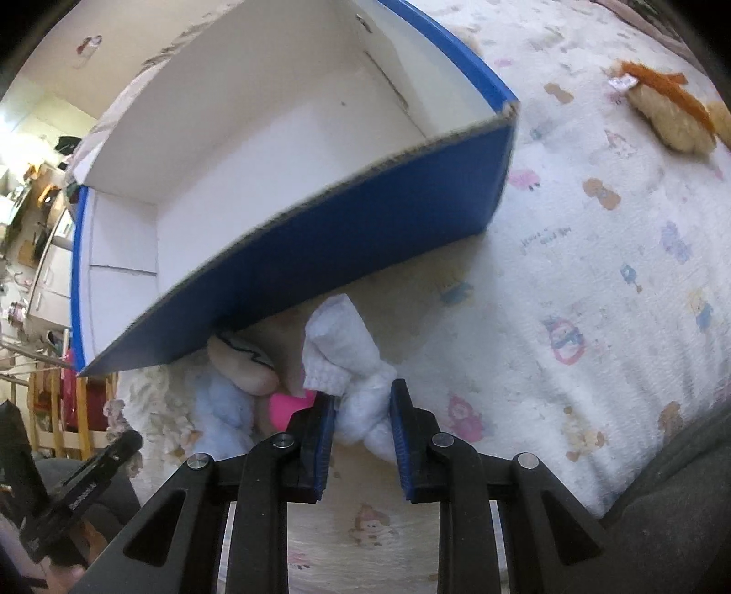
Would the surface at (573,252) be more than 9.8cm from the camera in this shot?
yes
what is distance of the surface at (455,106) to the camera
Measure in centimeters. Use a full sentence.
The camera depth at the surface at (455,106) is 8.0cm.
Estimate depth: the surface at (601,295). Measure in centimeters. Use a full sentence.
The surface at (601,295) lies at roughly 11.4cm from the camera.
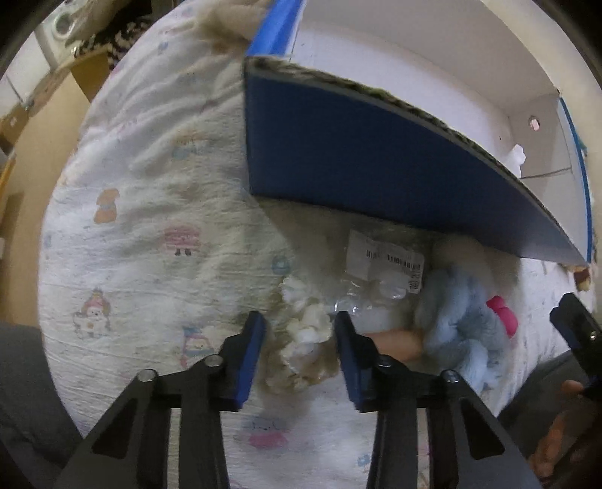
Would the surface at (251,155) be more than 15cm from the camera in this shot?
no
what is distance of the surface at (291,178) to the camera
Measure in centimeters. Use a full sentence.
The camera depth at the surface at (291,178) is 9.3cm.
Estimate depth: the surface at (474,240). Measure in centimeters. Use a full sentence.
The surface at (474,240) lies at roughly 12.7cm from the camera.
